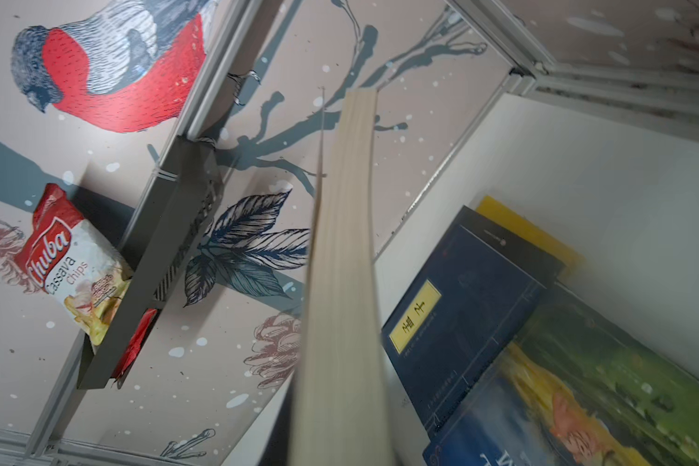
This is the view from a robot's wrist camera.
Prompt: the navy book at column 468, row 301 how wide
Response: approximately 0.135 m

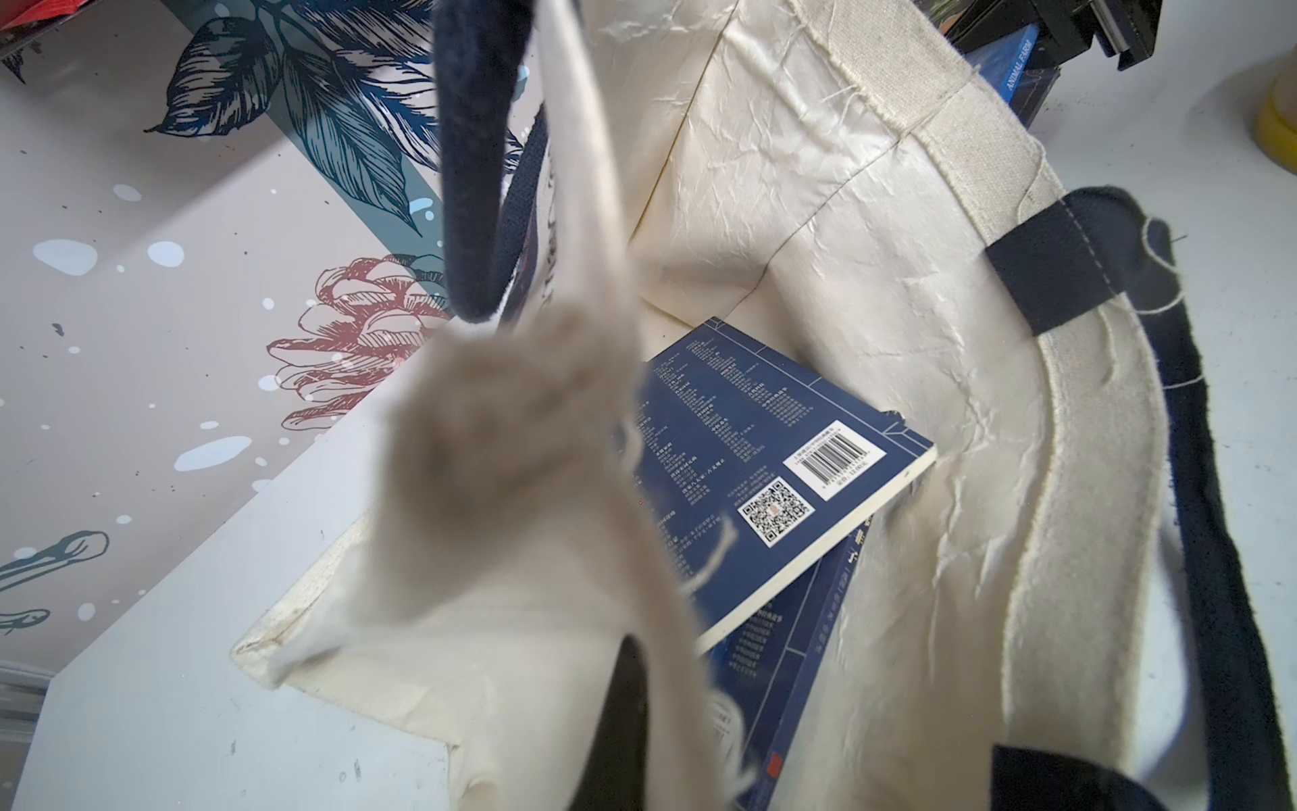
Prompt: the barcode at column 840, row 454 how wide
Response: approximately 0.030 m

